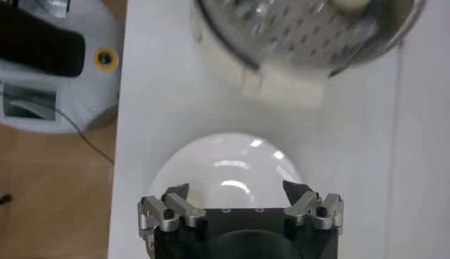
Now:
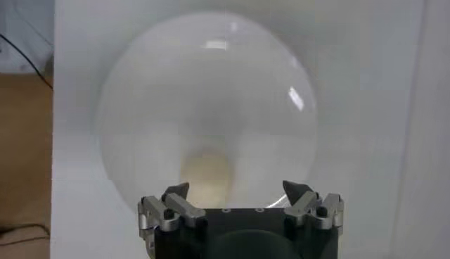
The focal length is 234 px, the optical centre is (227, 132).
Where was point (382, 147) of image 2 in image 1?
[365, 221]
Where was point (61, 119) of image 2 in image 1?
[116, 211]
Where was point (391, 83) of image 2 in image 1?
[370, 168]
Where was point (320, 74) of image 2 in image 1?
[309, 166]
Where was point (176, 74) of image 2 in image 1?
[198, 175]
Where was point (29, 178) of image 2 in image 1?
[65, 219]
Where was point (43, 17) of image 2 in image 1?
[89, 92]
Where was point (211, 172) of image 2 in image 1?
hidden
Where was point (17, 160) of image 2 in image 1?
[57, 203]
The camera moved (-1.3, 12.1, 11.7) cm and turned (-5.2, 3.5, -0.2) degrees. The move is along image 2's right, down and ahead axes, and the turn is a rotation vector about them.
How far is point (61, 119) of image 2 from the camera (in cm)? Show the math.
Match in image 1: (116, 211)
Lens distortion: small
Without the rotation = (116, 211) rotated by (5.2, -3.5, 0.2) degrees = (101, 190)
Shift in y = 190 - 119 = 71 px
Pixels from centre = 190 - 132 = 58 px
Depth = (focal length × move down - pixels from centre × move ahead) / shift = (234 × 12.1 - 58 × 11.7) / 71 = (2831.4 - 678.6) / 71 = 2152.8 / 71 = 30.3 cm
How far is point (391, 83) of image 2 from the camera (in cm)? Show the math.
Match in image 1: (370, 168)
Lens distortion: small
Without the rotation = (370, 168) rotated by (5.2, -3.5, 0.2) degrees = (350, 146)
Shift in y = 146 - 83 = 63 px
Pixels from centre = 146 - 132 = 14 px
Depth = (focal length × move down - pixels from centre × move ahead) / shift = (234 × 12.1 - 14 × 11.7) / 63 = (2831.4 - 163.8) / 63 = 2667.6 / 63 = 42.3 cm
